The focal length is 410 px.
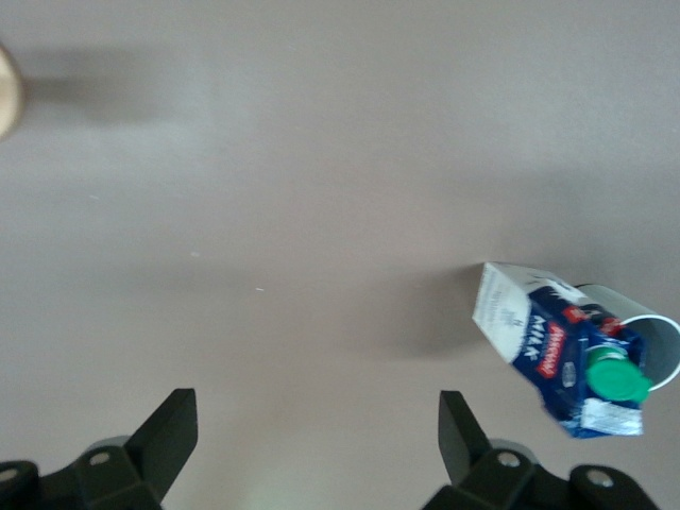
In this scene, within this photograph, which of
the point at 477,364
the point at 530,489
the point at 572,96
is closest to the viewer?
the point at 530,489

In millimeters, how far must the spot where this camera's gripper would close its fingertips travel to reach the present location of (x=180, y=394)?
53

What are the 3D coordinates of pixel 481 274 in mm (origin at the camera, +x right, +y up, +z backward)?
(158, -17, -469)

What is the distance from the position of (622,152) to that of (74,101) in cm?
58.4

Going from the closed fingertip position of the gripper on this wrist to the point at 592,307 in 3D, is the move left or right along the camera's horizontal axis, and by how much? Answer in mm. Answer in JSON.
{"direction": "right", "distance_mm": 209}

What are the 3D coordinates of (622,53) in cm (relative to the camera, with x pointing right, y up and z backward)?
(27.5, 20.3, -40.3)

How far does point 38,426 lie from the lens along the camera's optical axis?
1.811ft

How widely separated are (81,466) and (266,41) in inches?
16.40

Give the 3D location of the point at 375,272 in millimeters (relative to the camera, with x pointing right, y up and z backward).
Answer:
(37, -15, -472)

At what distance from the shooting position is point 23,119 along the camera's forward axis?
0.45 metres

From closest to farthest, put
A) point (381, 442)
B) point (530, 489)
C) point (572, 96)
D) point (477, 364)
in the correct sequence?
point (530, 489)
point (572, 96)
point (477, 364)
point (381, 442)

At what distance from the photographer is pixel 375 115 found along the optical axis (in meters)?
0.43

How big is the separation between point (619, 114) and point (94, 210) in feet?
1.90

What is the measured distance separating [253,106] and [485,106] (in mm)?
241

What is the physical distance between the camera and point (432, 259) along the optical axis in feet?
1.53

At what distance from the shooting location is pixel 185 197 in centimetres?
46.0

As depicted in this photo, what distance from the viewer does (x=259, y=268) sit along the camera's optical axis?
47.7 cm

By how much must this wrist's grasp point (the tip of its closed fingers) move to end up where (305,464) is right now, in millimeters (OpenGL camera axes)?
(-40, -212, -383)

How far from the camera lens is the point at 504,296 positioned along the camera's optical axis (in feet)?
1.33

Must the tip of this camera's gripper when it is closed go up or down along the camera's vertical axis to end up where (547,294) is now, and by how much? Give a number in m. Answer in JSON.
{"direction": "up", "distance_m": 0.032}

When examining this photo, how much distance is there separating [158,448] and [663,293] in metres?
0.54

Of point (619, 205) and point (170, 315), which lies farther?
point (170, 315)

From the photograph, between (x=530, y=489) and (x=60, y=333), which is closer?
(x=530, y=489)

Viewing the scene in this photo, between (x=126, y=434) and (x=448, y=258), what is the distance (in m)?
0.48

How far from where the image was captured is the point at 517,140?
1.406ft

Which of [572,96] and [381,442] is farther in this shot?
[381,442]

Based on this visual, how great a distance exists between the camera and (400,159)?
1.440ft
